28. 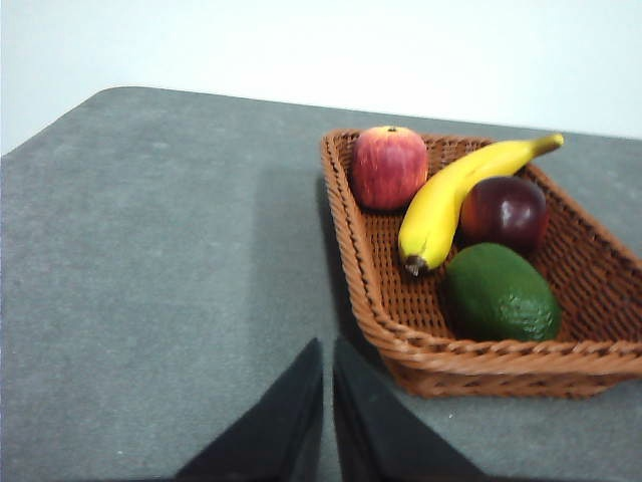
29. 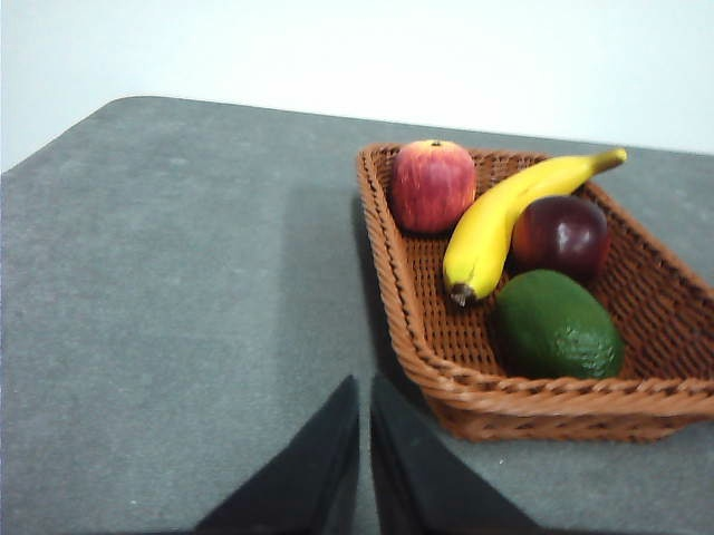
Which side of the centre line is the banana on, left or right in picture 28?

right

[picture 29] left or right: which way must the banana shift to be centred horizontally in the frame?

left

